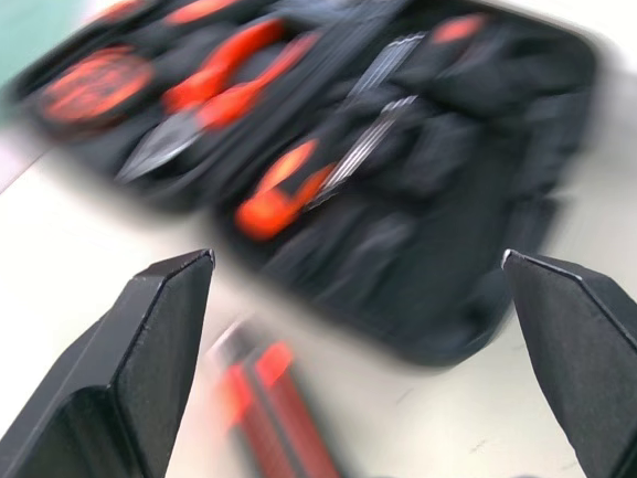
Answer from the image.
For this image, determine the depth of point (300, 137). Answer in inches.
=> 9.0 in.
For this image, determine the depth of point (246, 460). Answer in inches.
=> 6.3 in.
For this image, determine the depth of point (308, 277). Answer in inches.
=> 7.1 in.
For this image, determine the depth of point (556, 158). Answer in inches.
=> 8.2 in.
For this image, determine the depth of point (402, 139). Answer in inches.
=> 9.0 in.
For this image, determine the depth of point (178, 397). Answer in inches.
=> 3.1 in.
